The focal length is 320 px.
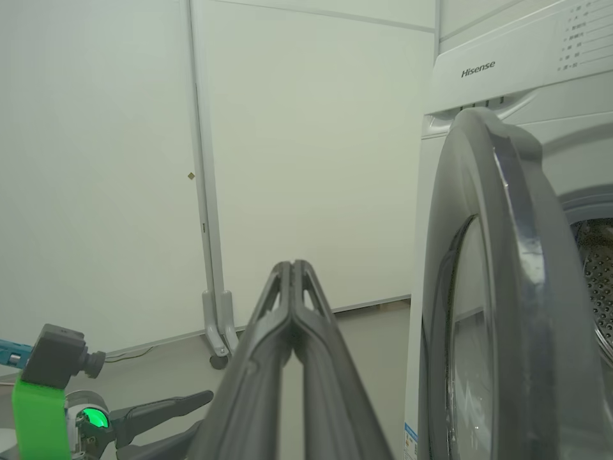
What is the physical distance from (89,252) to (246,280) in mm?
529

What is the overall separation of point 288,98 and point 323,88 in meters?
0.138

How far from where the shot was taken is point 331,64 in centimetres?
113.2

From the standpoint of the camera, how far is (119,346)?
1.068 metres

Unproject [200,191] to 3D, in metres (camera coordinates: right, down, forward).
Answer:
(-0.362, -0.133, 1.061)

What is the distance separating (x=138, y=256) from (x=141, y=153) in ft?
1.116

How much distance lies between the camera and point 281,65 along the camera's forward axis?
42.31 inches

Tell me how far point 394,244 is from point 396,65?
720 millimetres

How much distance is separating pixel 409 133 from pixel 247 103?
0.667m

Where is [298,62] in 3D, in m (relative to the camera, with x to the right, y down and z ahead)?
(-0.028, -0.584, 1.092)

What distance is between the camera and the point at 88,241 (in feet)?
3.181

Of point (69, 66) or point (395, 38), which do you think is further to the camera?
point (395, 38)

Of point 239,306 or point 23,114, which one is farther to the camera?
point 239,306

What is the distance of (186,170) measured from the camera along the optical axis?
3.398ft

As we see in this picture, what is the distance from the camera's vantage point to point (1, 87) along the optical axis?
0.819 m

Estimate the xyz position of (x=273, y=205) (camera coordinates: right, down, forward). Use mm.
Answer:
(-123, -94, 1173)

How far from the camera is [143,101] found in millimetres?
955

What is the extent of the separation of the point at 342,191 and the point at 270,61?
20.99 inches

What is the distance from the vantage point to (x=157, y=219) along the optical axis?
1034mm

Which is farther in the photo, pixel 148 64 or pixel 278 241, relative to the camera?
pixel 278 241

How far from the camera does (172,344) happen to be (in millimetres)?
1176
